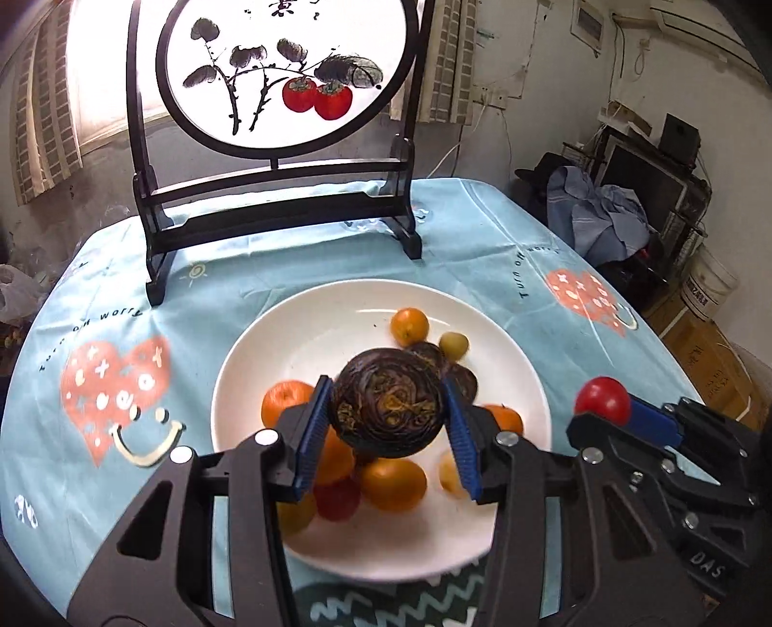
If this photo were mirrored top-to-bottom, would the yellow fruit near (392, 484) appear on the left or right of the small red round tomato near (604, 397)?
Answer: left
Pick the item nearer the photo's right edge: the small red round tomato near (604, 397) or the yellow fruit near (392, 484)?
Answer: the small red round tomato
